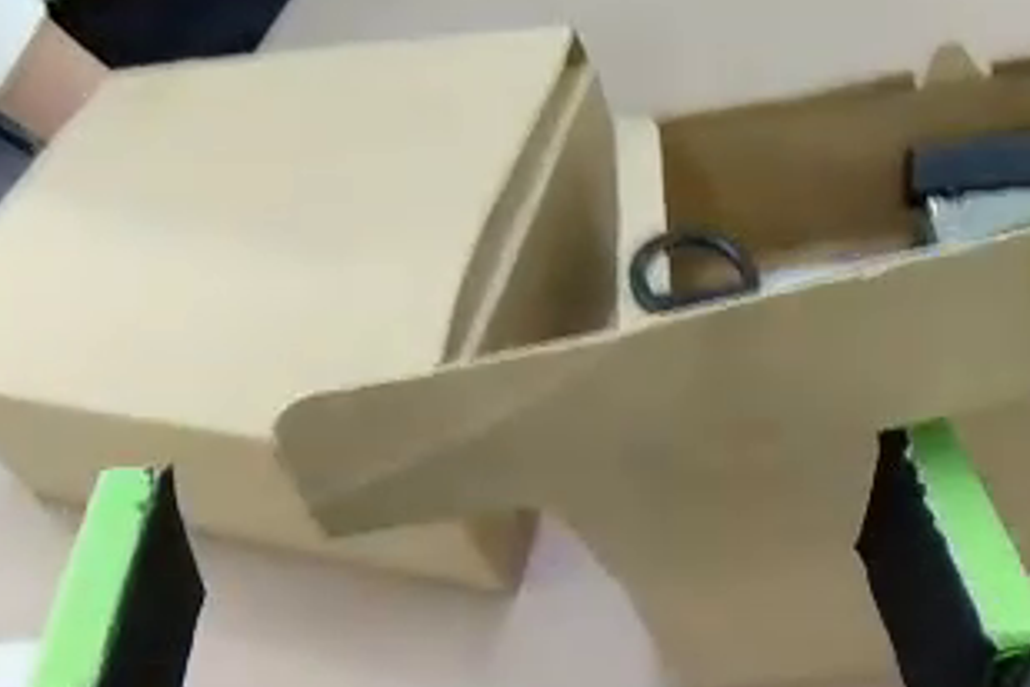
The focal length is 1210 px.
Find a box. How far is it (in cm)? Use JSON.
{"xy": [248, 235], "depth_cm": 42.9}
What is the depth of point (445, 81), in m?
0.45
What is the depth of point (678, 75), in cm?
56.5
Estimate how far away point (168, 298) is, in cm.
42.2
